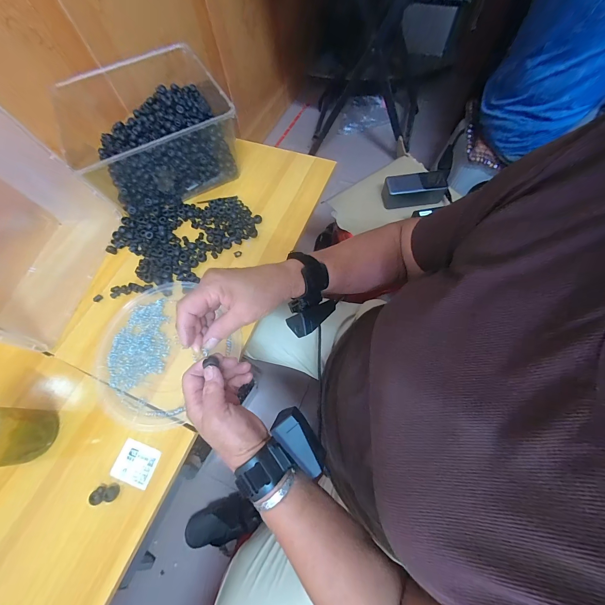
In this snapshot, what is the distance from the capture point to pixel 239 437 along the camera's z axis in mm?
271

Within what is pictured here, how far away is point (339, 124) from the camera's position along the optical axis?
1361mm

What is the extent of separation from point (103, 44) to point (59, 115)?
209mm

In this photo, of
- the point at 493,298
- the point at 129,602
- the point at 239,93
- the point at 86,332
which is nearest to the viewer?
the point at 493,298

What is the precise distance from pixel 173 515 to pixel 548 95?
1.494 meters

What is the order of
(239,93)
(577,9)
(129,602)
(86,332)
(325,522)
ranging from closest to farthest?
(325,522), (86,332), (577,9), (129,602), (239,93)

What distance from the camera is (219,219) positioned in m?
0.553

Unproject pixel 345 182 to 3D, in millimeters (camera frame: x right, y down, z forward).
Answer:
(198, -551, 1245)

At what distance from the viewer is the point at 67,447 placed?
44.1 cm

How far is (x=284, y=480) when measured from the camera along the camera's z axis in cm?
27.6

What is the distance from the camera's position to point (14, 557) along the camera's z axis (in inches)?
14.36

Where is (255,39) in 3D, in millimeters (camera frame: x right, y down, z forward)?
(-189, -1054, 1086)

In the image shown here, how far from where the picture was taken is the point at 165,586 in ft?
2.323

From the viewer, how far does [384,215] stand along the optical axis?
633mm

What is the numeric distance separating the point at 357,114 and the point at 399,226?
1.289m

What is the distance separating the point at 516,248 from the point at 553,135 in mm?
869

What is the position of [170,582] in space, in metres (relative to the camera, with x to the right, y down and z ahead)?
(-0.347, 0.738, 0.714)

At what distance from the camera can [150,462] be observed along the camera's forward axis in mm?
388

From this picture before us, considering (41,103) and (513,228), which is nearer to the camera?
(513,228)

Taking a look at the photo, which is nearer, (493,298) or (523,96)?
(493,298)

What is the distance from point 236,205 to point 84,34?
506 mm

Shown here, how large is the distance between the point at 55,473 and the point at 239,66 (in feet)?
4.917

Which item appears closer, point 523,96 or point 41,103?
point 41,103
